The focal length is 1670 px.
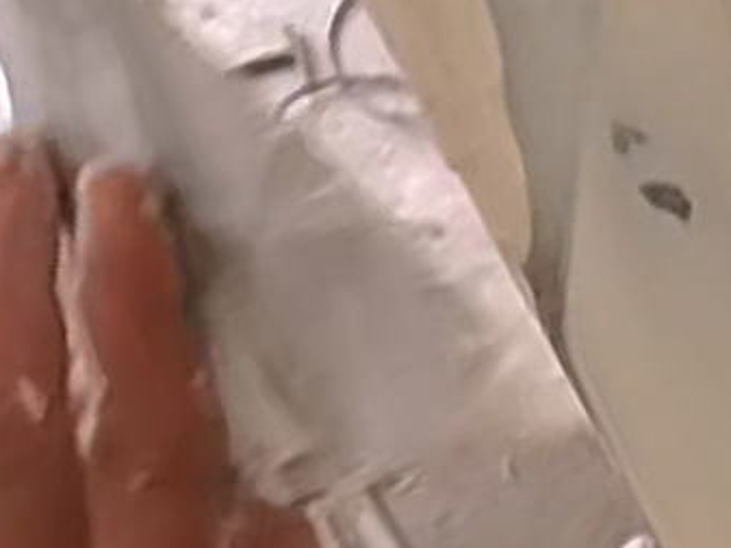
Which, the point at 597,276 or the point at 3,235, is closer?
the point at 597,276

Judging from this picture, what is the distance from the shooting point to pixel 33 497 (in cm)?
31.1

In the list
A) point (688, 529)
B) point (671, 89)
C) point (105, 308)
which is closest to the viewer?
point (688, 529)

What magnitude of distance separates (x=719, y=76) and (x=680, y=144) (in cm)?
1.3

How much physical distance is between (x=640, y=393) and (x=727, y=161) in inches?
1.48

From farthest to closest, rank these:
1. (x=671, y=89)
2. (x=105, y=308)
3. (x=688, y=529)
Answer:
1. (x=105, y=308)
2. (x=671, y=89)
3. (x=688, y=529)

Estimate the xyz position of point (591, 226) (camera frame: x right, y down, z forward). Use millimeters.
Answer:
(28, -6, 208)

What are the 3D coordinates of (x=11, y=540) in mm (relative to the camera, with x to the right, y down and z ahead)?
(-61, 46, 311)

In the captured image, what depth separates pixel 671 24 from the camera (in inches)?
8.77

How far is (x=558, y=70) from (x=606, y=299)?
0.03 metres

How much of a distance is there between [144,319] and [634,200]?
4.29 inches

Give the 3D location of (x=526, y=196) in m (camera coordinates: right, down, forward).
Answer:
(0.019, -0.009, 0.203)

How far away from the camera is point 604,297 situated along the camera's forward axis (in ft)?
0.67

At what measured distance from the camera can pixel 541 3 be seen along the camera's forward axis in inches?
8.52

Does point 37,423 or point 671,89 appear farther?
point 37,423

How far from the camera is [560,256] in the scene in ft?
0.67

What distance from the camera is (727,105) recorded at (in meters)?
0.22

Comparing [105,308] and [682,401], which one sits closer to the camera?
[682,401]

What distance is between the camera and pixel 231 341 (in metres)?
0.29

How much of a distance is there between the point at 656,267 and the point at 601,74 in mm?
27

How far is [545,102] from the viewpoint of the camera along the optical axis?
0.21 m

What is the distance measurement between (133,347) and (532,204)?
0.11m

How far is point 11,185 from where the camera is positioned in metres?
0.32
